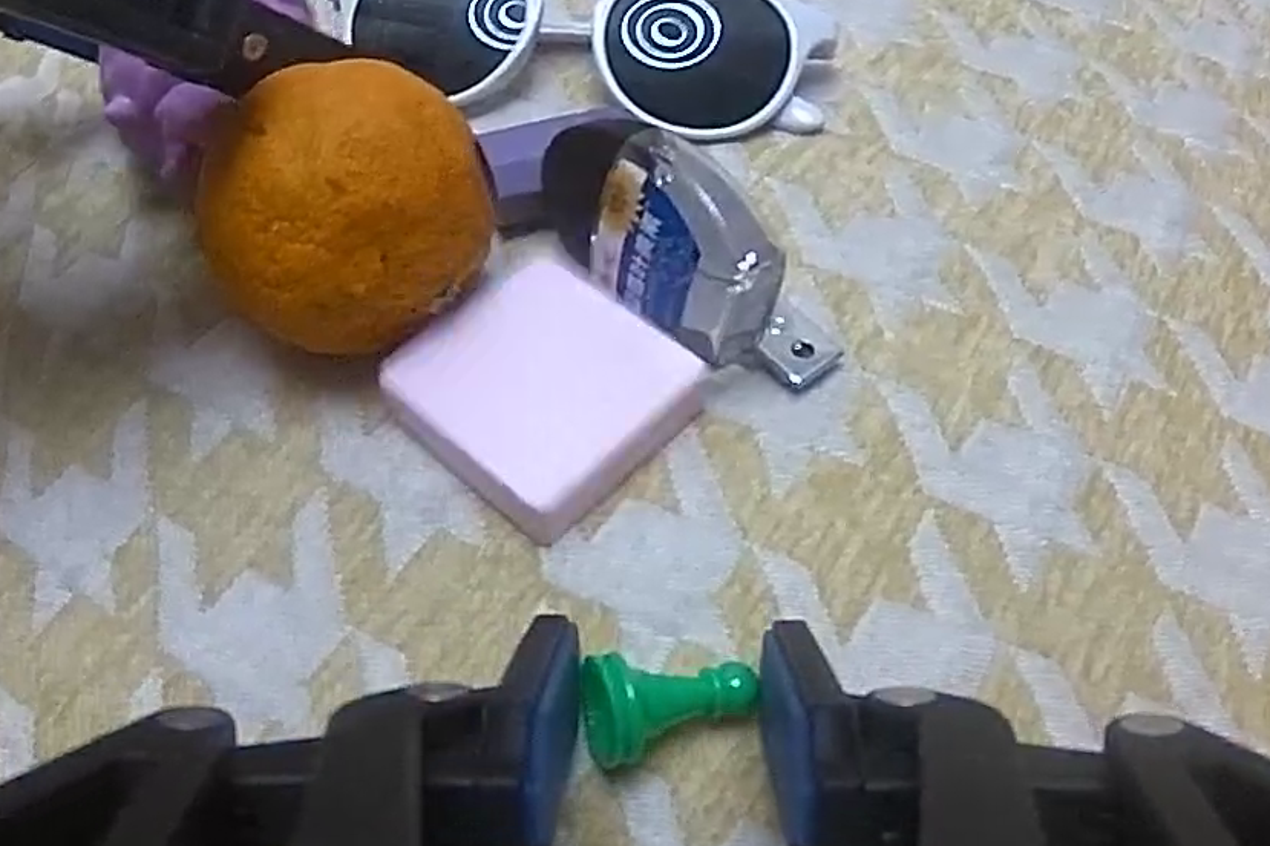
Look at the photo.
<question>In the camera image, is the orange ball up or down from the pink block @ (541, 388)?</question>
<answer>Up.</answer>
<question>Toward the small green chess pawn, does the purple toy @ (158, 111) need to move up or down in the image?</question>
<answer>Down.</answer>
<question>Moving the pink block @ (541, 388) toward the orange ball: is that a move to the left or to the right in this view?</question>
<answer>Left.</answer>
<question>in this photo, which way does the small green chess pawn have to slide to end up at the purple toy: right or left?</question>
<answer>Left.</answer>
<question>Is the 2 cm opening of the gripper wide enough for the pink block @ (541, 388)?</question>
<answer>Nope.</answer>
